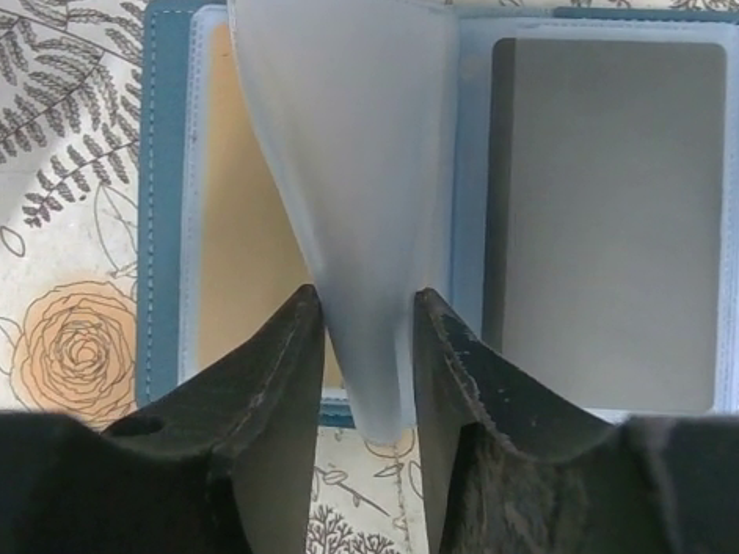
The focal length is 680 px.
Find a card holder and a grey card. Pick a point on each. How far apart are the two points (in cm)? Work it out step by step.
Card holder: pixel (366, 107), depth: about 15.7 cm
Grey card: pixel (606, 123), depth: about 15.8 cm
Difference across the image: about 5.6 cm
Depth difference = 15.8 - 15.7 = 0.1 cm
Total distance = sqrt(difference across the image^2 + depth difference^2) = sqrt(5.6^2 + 0.1^2) = 5.6 cm
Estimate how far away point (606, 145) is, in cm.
15.8
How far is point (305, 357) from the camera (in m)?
0.109
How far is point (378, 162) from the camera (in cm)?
15.7
